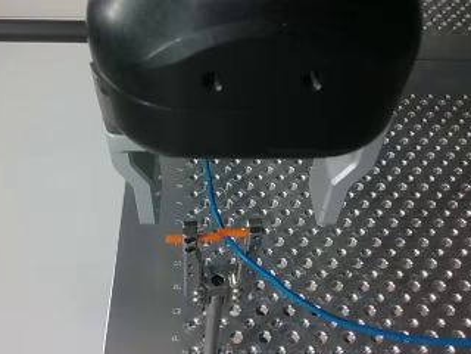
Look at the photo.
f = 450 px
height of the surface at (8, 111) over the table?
Approximately 0.000 metres
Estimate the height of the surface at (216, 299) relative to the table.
Approximately 0.105 metres
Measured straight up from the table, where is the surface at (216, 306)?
Approximately 0.096 metres
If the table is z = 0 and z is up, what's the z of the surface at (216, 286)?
Approximately 0.115 metres
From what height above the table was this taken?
Approximately 0.301 metres
